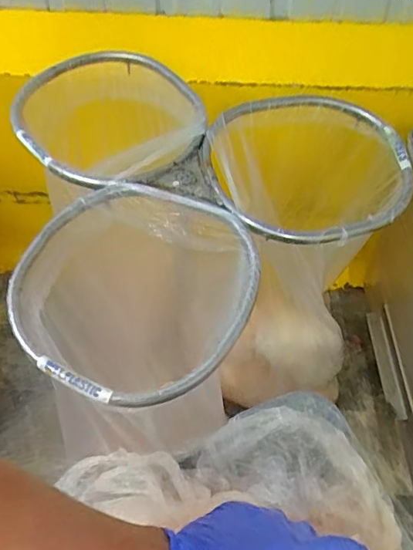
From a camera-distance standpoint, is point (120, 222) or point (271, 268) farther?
point (271, 268)

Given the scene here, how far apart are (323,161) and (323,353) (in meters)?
0.416

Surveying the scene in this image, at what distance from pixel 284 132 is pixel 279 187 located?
0.407 ft

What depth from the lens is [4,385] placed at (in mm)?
1438

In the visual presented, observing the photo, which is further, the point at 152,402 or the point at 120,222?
the point at 120,222

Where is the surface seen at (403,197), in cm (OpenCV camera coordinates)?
(29.2, -11.5, 75.5)

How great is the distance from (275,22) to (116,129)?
1.372 ft

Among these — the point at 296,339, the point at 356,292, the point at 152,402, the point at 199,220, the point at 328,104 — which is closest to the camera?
the point at 152,402

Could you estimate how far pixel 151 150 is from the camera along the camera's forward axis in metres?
0.777

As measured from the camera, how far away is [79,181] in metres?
0.767

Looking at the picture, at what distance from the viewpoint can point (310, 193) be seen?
1009mm

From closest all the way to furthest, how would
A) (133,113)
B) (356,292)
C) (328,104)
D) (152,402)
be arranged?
(152,402) < (328,104) < (133,113) < (356,292)

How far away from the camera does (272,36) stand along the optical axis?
112.2 cm

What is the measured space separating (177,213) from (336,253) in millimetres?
348

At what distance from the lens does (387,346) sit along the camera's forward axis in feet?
3.741

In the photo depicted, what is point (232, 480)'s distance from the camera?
55.1 cm

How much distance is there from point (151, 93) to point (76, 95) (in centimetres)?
13.7

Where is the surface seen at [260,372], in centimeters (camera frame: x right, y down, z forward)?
(12.8, 23.3, 120.5)

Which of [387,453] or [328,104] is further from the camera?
[387,453]

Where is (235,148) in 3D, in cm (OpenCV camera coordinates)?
(5.0, -22.1, 88.3)

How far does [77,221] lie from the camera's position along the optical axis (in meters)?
0.734

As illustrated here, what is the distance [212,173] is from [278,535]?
1.738ft

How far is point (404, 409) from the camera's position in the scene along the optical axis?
1.039m
